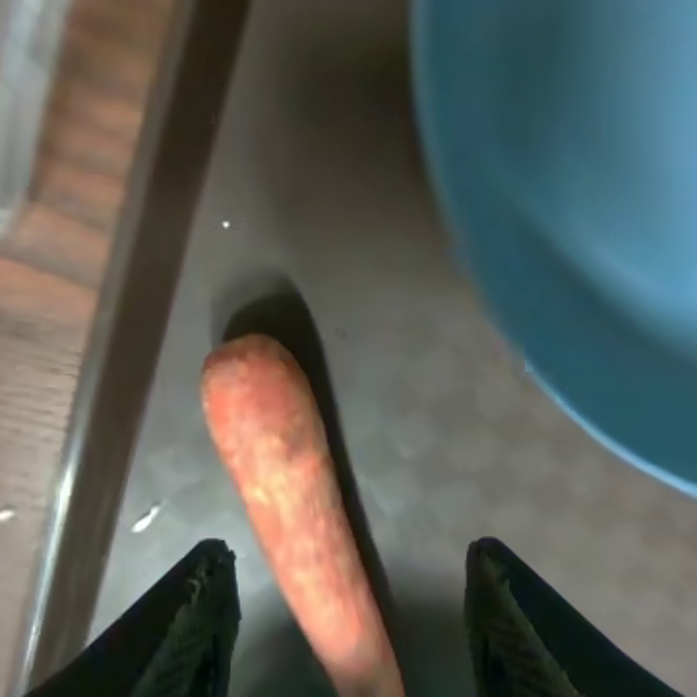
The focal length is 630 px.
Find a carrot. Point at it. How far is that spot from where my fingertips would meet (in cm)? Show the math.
Where the fingertips would meet: pixel (337, 572), depth: about 9.5 cm
Carrot: pixel (264, 419), depth: about 14.3 cm
Ahead = object depth - fingertip depth = 14.3 - 9.5 = 4.8 cm
Right of the fingertips: about -1.7 cm
Down from the fingertips: about -1.8 cm
Distance = sqrt(ahead^2 + right^2 + down^2) = sqrt(4.8^2 + (-1.7)^2 + (-1.8)^2) = 5.4 cm
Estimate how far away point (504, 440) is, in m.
0.179
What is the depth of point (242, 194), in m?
0.161
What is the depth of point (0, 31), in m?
0.122
